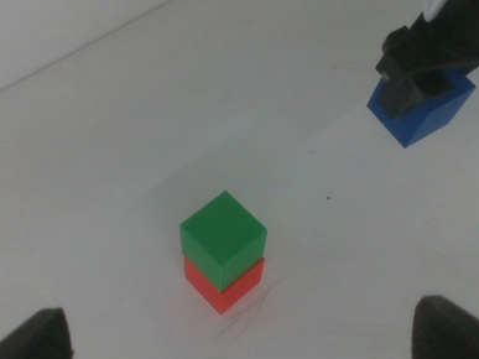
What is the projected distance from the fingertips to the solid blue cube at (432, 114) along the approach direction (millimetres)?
Roughly 281 mm.

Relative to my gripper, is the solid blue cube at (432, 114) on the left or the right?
right

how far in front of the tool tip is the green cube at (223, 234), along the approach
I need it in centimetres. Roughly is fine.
About 29 cm along the axis.

